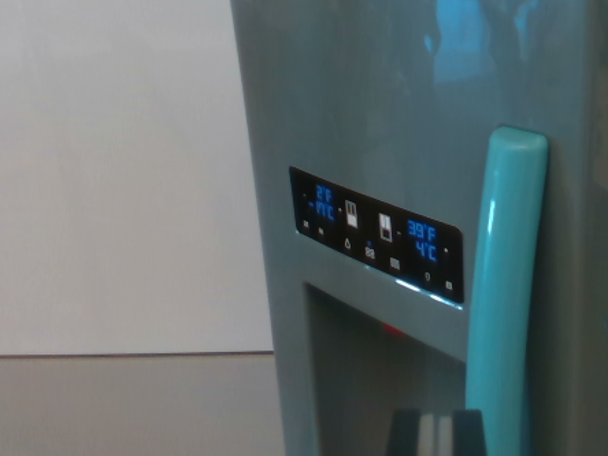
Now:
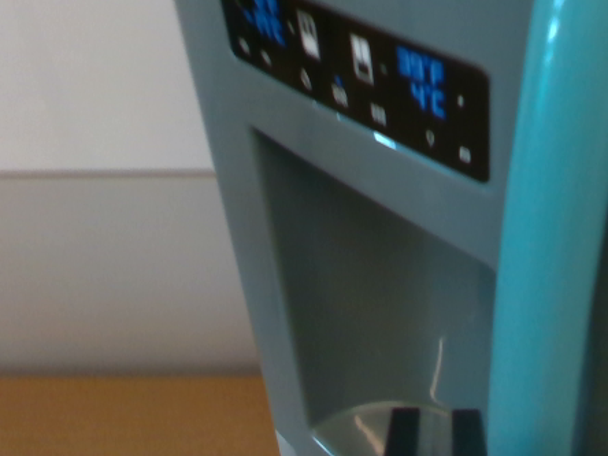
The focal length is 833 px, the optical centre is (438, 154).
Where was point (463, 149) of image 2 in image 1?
[448, 282]
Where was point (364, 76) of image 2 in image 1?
[387, 239]
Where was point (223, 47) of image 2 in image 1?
[291, 227]
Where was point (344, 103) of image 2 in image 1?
[373, 258]
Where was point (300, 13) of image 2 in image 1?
[347, 201]
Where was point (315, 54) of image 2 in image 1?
[355, 227]
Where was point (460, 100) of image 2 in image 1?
[446, 250]
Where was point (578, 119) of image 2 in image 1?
[508, 251]
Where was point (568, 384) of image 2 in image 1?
[513, 425]
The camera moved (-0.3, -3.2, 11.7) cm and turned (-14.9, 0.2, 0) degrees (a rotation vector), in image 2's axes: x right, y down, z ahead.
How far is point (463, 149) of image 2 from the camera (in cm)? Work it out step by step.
In image 1: (448, 282)
Lens distortion: small
With the camera's turn undone = (448, 282) rotated by (14.9, -0.2, 0) degrees = (445, 64)
Disparity in y = 64 - 149 = -85 px
Pixels from centre = 64 - 154 = -90 px
Depth = (focal length * move down - pixels from centre * move ahead) / disparity = (833 * (-3.2) - (-90) * 11.7) / (-85) = (-2665.6 - (-1053)) / (-85) = -1612.6 / (-85) = 19.0 cm
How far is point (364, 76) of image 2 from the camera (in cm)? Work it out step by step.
In image 1: (387, 239)
Lens distortion: small
With the camera's turn undone = (387, 239) rotated by (14.9, -0.2, 0) degrees = (384, 21)
Disparity in y = 21 - 76 = -55 px
Pixels from centre = 21 - 154 = -133 px
Depth = (focal length * move down - pixels from centre * move ahead) / disparity = (833 * (-3.2) - (-133) * 11.7) / (-55) = (-2665.6 - (-1556.1)) / (-55) = -1109.5 / (-55) = 20.2 cm
